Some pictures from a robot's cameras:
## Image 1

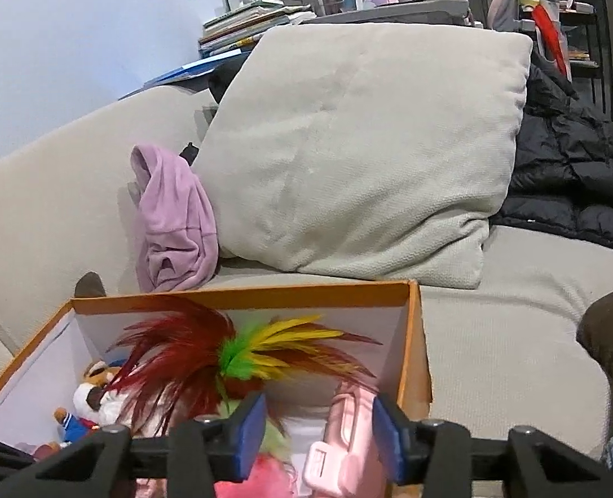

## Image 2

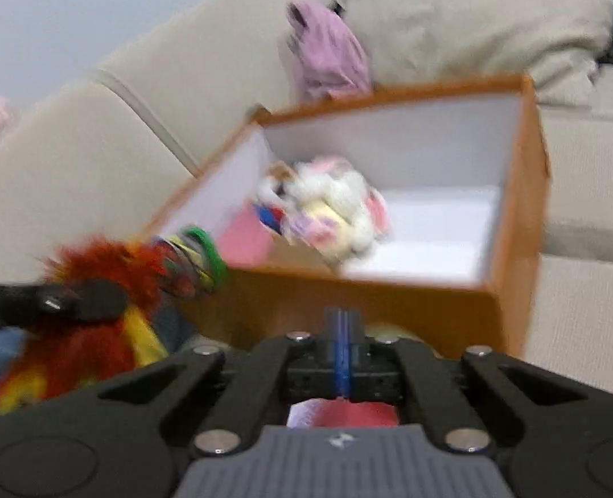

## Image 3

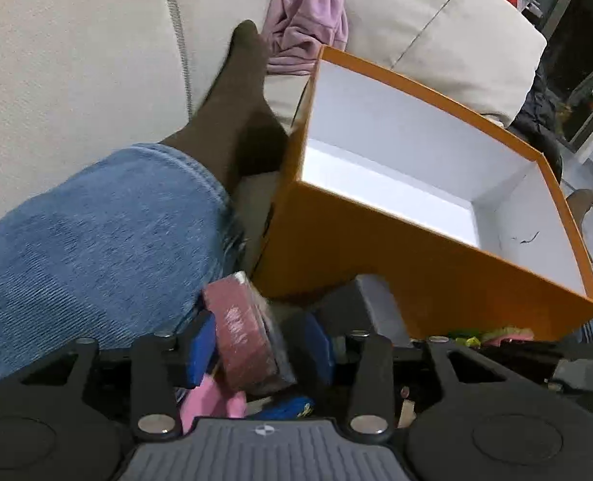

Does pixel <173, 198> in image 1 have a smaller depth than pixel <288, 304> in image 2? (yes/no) no
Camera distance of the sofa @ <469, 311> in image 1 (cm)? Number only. 35.2
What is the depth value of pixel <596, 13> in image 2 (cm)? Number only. 36.4
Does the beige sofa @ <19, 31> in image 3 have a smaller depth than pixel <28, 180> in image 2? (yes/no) yes
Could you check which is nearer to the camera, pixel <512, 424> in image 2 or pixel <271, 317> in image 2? pixel <512, 424> in image 2
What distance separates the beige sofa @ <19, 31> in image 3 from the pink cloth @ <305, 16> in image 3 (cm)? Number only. 39.4
